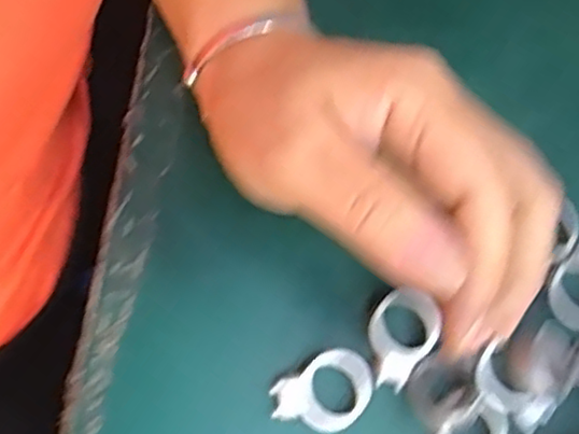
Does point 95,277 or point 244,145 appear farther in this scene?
point 95,277

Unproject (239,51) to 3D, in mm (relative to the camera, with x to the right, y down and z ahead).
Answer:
(-16, -54, 216)

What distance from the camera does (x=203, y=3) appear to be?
0.741 ft

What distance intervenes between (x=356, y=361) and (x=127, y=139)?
128mm

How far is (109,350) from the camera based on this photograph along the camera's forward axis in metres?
0.265

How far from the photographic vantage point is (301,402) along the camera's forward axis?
25.9cm

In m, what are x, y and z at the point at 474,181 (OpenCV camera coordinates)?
(0.048, -0.010, 0.177)

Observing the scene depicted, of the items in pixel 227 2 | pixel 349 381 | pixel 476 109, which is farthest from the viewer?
pixel 349 381

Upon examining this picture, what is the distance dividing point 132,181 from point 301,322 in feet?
0.290

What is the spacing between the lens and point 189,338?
0.280 m

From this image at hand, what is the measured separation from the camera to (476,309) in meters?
0.177

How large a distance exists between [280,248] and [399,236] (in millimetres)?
106

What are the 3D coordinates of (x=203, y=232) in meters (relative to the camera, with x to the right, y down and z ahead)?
(-0.035, 0.005, 0.277)

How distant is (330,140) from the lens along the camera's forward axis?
0.187m

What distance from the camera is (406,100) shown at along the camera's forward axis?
0.597ft

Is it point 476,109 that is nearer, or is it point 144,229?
point 476,109

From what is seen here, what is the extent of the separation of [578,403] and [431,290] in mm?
132

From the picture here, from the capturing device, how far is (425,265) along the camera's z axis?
177 mm

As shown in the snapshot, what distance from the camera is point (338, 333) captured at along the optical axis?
0.272m

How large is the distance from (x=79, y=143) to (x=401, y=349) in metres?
0.194

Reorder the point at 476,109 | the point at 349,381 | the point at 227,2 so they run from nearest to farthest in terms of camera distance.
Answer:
the point at 476,109 → the point at 227,2 → the point at 349,381

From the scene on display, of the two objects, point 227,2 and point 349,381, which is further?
point 349,381

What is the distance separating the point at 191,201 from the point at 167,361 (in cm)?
6.3
